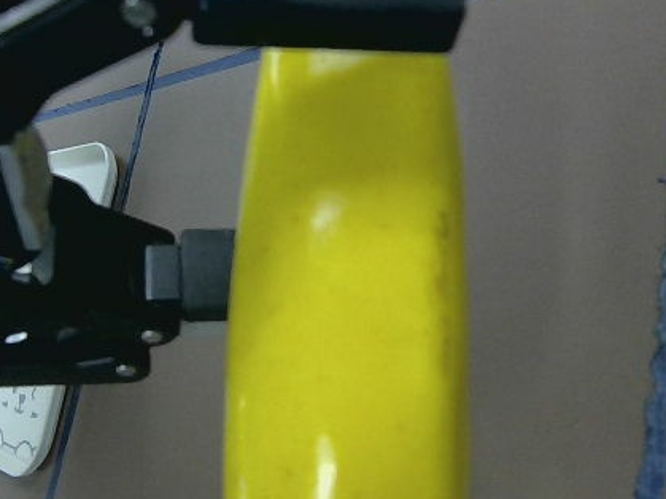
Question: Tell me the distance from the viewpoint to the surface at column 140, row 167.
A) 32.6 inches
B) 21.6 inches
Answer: B) 21.6 inches

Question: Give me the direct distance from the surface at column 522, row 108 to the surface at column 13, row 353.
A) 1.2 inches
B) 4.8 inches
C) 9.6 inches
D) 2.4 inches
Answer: C) 9.6 inches

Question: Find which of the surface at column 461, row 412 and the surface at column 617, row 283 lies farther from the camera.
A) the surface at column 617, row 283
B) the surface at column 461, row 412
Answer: A) the surface at column 617, row 283

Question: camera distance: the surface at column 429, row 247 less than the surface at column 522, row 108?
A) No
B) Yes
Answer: B) Yes

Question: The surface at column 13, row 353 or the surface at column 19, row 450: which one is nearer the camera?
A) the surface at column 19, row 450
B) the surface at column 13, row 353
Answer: B) the surface at column 13, row 353

